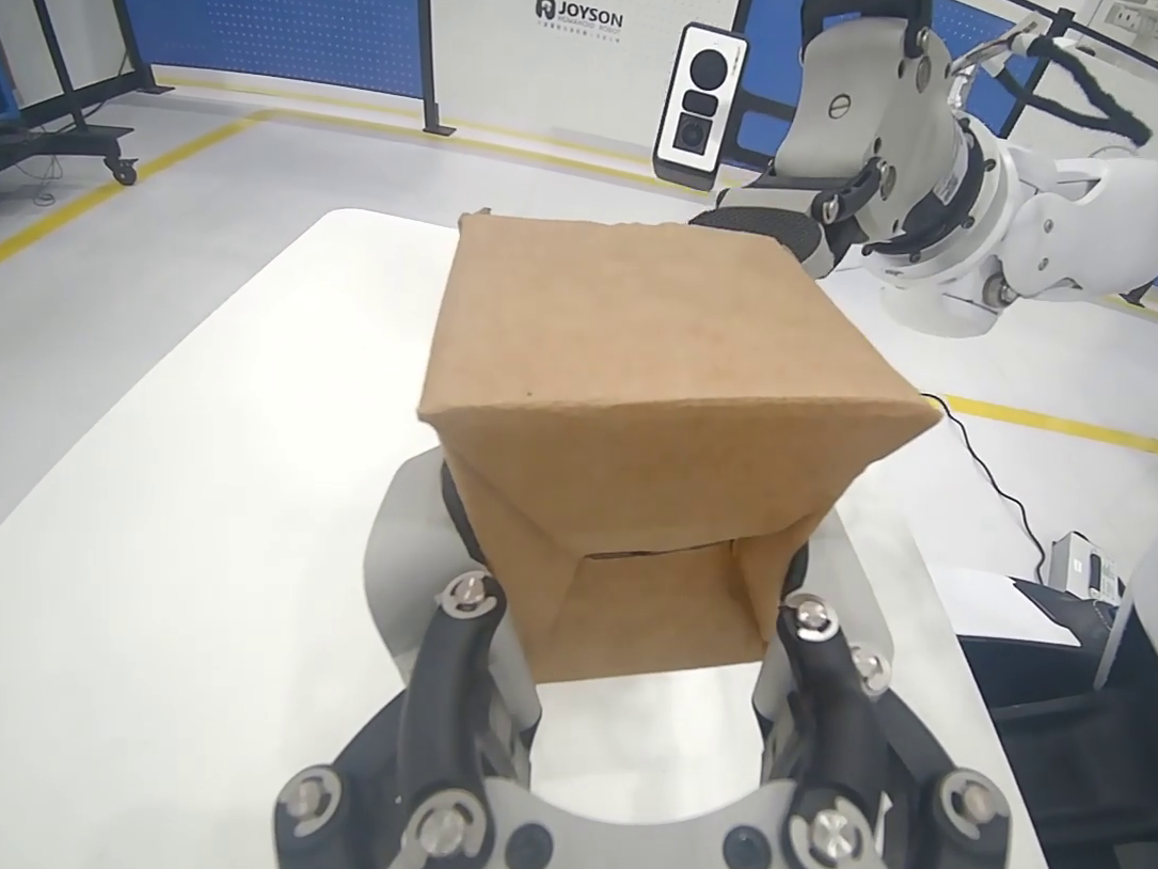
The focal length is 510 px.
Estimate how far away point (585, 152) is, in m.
2.666
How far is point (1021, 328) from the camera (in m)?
2.346
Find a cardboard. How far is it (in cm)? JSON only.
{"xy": [647, 409], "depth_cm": 7.0}
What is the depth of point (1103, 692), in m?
0.601
